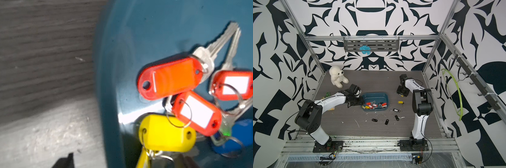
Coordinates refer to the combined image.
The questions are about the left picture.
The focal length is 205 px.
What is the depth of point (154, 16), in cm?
12.9
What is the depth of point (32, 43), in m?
0.111
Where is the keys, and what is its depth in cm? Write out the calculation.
Position in the image: (196, 96)
Edges: (189, 126), (205, 100)
Size in pixels = √((205 - 189)² + (126 - 100)²) = 31 px
Actual size ≈ 2.1 cm
Distance = focal length · actual size / size in pixels = 205 · 2.1 / 31 = 13.9 cm
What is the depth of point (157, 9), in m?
0.129
